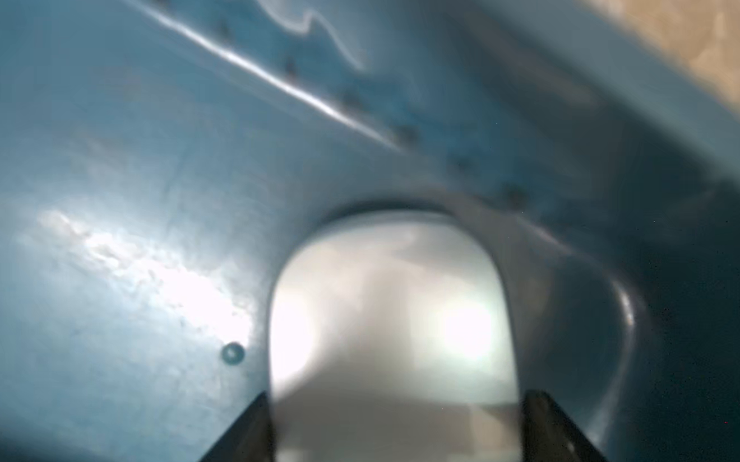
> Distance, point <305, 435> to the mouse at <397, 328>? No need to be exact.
Somewhere around 3cm.
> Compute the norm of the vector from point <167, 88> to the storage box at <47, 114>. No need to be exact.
3cm
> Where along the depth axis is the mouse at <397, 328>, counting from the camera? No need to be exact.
About 9cm from the camera.
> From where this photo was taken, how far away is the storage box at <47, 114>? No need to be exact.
I'd estimate 9cm.
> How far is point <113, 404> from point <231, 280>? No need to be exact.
Roughly 4cm in a straight line.
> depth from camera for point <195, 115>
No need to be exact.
Roughly 9cm.
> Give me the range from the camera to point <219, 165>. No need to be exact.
Close to 10cm.
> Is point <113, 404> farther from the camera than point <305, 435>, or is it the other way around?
I think point <113, 404>.
